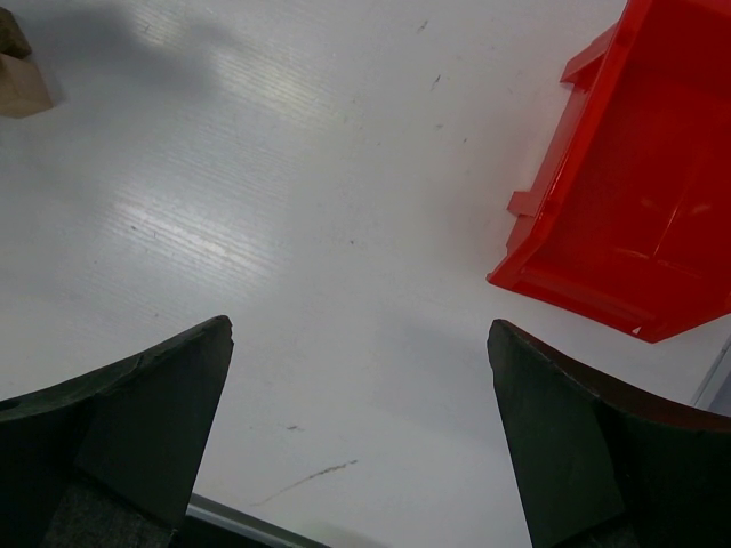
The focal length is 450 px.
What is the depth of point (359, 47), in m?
0.299
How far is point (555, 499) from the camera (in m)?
0.093
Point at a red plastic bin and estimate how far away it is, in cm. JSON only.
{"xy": [620, 240], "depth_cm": 31.3}
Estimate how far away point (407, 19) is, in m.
0.294
